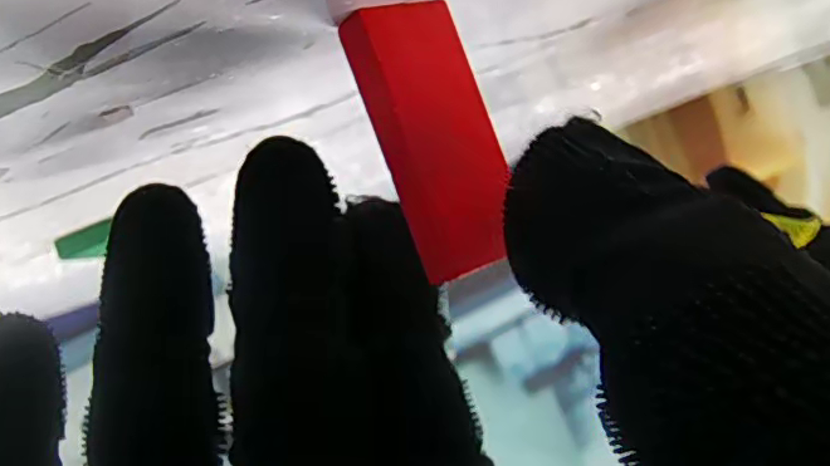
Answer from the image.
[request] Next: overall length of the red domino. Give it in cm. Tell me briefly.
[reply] Looks like 4.0 cm.
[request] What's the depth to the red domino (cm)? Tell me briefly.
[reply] Roughly 10.0 cm.
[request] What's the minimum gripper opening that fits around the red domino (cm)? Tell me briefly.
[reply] Looks like 1.7 cm.
